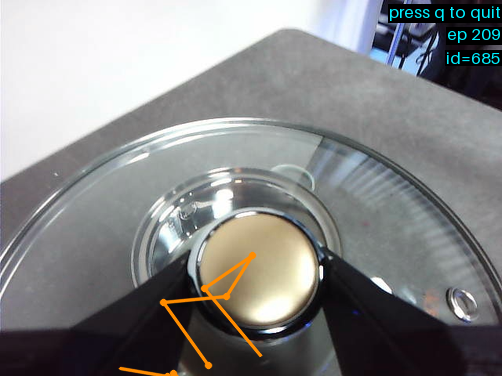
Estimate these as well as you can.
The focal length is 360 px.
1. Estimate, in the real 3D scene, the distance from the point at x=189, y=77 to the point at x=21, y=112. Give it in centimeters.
Close to 38.0 cm.
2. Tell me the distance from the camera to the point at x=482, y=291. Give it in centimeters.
About 17.4 cm.
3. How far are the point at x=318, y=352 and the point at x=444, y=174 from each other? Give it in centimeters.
Straight line: 63.9 cm.
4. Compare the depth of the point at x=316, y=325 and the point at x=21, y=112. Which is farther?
It's the point at x=21, y=112.
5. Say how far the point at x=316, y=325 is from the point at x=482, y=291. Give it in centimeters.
Around 10.4 cm.
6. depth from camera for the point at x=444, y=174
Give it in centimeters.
66.4 cm or so.
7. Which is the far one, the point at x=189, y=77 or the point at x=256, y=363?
The point at x=189, y=77 is further away.
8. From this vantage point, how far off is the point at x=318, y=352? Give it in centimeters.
Approximately 12.2 cm.
